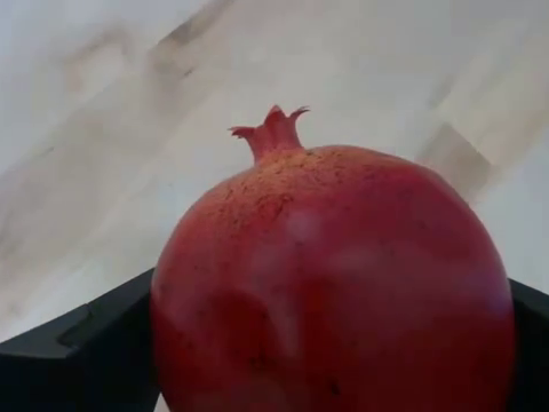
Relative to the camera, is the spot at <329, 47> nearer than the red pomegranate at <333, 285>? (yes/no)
No.
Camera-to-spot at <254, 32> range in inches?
Approx. 5.8 inches.
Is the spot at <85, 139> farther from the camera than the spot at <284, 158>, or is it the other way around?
The spot at <85, 139>.
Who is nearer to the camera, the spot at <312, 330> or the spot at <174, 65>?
The spot at <312, 330>.
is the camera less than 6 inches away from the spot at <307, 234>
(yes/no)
Yes.
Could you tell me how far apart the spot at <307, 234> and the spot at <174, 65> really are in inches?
Approx. 4.3 inches.
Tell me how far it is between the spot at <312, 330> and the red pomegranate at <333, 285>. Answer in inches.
Approx. 0.3 inches.
